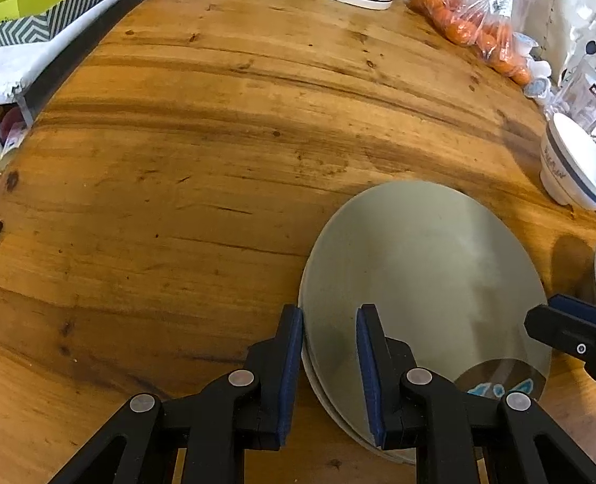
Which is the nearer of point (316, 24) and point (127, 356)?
point (127, 356)

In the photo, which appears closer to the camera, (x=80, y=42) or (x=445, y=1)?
(x=80, y=42)

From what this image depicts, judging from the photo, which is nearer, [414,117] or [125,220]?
[125,220]

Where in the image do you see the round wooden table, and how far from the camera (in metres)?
(202, 131), 0.202 metres

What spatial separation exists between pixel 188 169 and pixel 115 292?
0.277 ft

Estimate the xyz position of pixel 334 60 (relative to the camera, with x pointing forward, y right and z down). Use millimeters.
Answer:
(276, 32, -173)

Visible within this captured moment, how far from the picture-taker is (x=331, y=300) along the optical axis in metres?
0.14

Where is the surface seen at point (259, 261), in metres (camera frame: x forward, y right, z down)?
(0.169, -0.020, 0.010)

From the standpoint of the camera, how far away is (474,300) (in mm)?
161

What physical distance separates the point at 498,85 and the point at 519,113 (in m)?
0.06

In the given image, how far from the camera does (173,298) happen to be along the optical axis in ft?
0.49

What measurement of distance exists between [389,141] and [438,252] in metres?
0.11

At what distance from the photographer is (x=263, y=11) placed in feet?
0.99

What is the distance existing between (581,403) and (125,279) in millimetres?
326

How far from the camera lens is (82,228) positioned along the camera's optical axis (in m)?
0.15

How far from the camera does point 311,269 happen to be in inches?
5.33

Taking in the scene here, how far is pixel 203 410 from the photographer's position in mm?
67

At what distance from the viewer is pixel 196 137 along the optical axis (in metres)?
0.20
